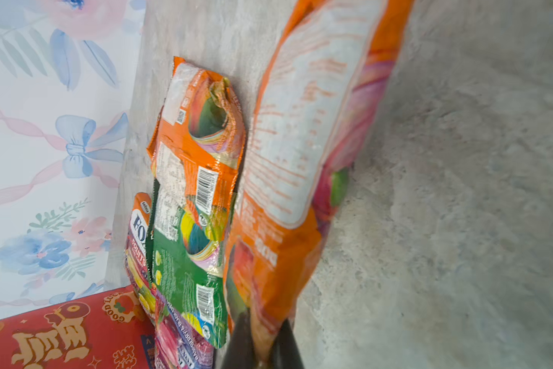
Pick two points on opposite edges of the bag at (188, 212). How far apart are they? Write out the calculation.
Real size ~ 22.5 cm
Endpoints: (180, 312), (202, 69)
Size in the image = sqrt((202 - 180)**2 + (312 - 69)**2) = 244 px
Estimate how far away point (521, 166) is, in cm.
9.9
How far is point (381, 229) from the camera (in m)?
0.140
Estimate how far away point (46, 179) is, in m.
0.522
